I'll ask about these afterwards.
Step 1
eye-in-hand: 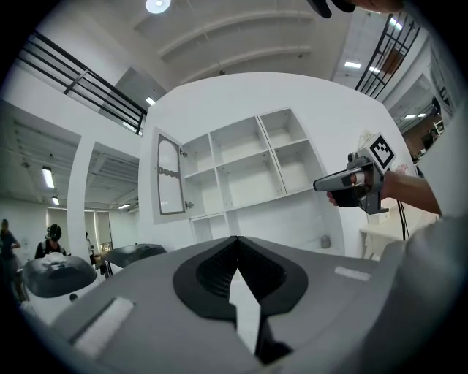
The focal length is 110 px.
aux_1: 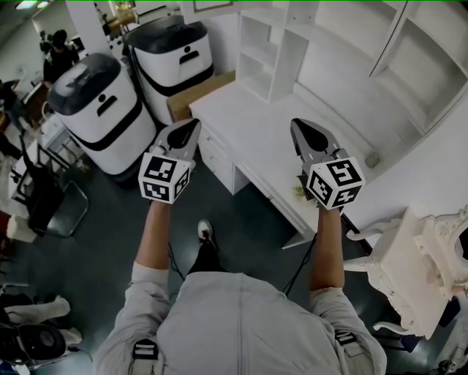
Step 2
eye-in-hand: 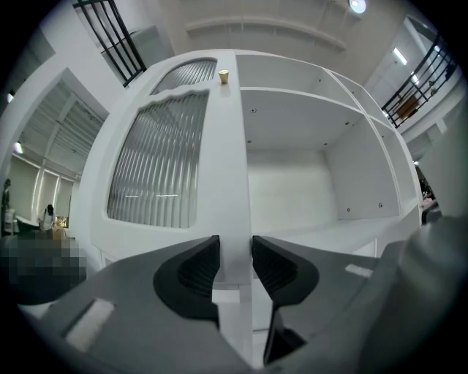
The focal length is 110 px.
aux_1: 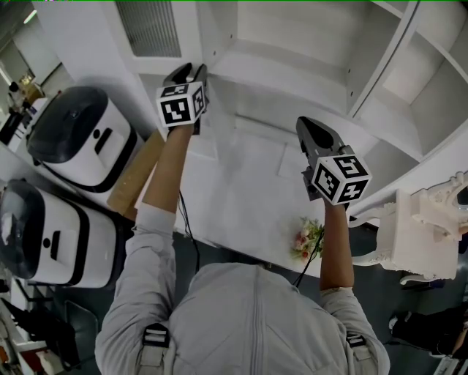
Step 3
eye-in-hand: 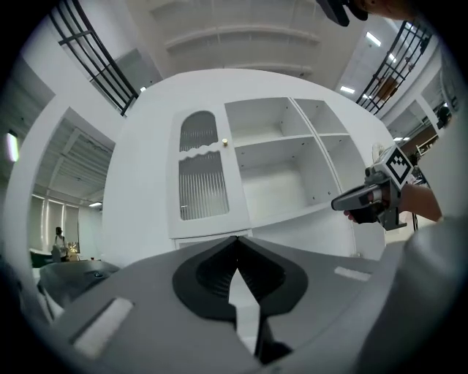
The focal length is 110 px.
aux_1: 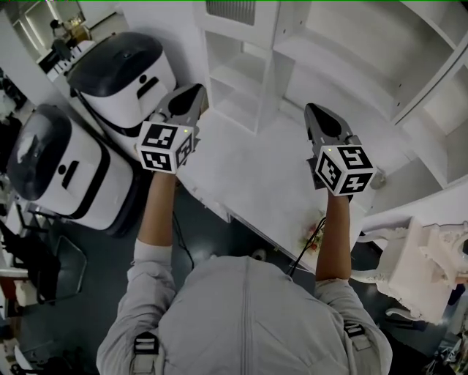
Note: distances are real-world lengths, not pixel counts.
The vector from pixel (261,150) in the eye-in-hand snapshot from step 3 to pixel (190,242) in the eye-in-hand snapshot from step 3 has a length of 48 cm.
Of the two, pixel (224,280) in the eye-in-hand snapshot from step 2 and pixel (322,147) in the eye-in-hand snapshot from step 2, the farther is pixel (322,147) in the eye-in-hand snapshot from step 2.
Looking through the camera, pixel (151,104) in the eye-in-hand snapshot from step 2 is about 18 cm away.
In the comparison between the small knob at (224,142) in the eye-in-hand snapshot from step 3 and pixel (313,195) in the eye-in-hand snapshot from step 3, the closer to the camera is the small knob at (224,142) in the eye-in-hand snapshot from step 3.
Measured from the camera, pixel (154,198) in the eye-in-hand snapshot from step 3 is 64 cm away.
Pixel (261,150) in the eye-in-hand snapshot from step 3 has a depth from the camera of 49 cm.
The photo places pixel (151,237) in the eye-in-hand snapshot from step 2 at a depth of 10 cm.
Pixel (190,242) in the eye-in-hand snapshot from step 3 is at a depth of 35 cm.
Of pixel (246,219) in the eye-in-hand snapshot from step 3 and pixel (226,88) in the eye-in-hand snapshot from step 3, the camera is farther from pixel (226,88) in the eye-in-hand snapshot from step 3.
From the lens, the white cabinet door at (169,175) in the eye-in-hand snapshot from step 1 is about 67 cm away.
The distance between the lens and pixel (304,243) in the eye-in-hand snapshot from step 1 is 75 cm.
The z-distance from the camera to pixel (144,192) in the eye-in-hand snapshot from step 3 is 66 cm.
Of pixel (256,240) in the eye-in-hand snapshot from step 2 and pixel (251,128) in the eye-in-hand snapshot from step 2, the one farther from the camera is pixel (251,128) in the eye-in-hand snapshot from step 2.
